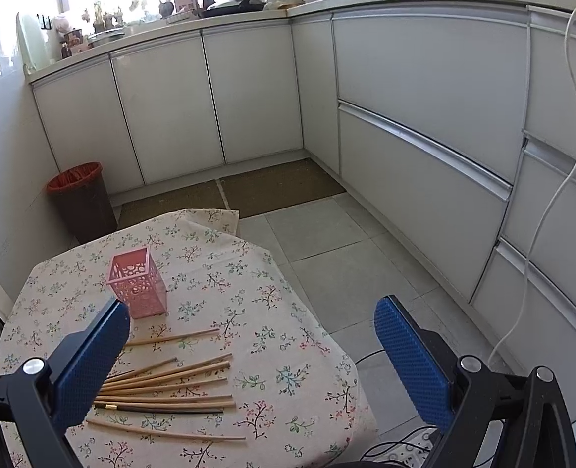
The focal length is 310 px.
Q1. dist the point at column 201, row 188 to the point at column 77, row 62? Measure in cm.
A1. 85 centimetres

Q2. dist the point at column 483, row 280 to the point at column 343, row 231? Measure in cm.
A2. 56 centimetres

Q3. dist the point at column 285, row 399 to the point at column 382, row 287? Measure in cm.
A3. 56 centimetres

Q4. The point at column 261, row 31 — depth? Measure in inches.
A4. 44 inches

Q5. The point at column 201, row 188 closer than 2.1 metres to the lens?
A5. yep

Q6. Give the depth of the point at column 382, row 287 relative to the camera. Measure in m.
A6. 0.85 metres

